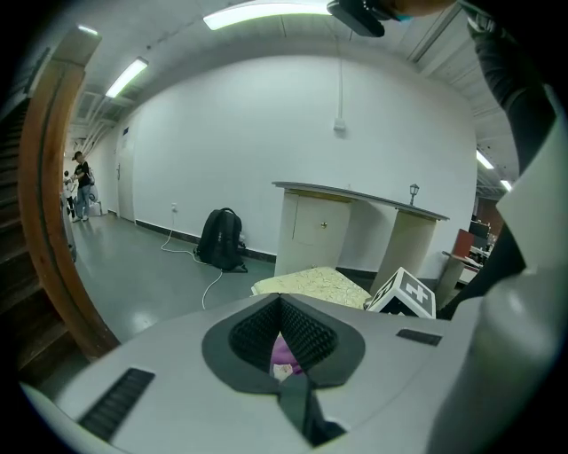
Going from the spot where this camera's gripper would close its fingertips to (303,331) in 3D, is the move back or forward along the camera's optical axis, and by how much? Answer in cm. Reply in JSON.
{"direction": "back", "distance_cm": 3.5}

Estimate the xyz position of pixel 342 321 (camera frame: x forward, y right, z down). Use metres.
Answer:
(0.062, 0.034, 0.053)

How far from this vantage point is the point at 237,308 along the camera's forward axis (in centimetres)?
7.9

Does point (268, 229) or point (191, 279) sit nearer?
point (191, 279)

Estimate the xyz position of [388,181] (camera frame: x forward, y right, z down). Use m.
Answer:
(0.936, 0.916, -0.385)

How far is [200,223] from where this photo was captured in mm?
1373

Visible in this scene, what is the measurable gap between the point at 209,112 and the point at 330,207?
5.093 feet

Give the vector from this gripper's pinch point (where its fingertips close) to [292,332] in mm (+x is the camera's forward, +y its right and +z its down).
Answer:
(-25, 0, 27)

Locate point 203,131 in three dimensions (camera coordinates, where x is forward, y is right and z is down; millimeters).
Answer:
(1113, -813, -994)

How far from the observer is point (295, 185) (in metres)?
0.54

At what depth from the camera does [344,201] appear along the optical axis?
1.955 feet

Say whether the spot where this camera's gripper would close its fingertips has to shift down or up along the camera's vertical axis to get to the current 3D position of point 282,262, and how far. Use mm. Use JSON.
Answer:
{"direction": "down", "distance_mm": 156}

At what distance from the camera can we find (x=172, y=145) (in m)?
1.22

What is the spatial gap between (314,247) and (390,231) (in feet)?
3.02

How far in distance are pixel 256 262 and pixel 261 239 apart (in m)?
0.23

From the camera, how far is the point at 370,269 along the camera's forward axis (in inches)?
44.90

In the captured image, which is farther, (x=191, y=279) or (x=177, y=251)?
(x=177, y=251)

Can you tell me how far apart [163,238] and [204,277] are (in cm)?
106.6

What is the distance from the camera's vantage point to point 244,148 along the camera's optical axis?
1.09 m

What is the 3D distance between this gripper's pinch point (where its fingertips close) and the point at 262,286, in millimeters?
321

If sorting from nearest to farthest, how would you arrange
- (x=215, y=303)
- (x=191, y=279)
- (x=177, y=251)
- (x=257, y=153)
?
1. (x=215, y=303)
2. (x=191, y=279)
3. (x=257, y=153)
4. (x=177, y=251)

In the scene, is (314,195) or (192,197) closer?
(314,195)

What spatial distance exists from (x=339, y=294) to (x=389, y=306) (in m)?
0.31

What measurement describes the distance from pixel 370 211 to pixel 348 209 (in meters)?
0.59

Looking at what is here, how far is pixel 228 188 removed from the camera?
1.20 metres

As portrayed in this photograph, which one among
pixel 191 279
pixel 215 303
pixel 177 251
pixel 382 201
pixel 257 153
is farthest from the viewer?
pixel 177 251

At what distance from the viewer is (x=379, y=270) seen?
36.11 inches
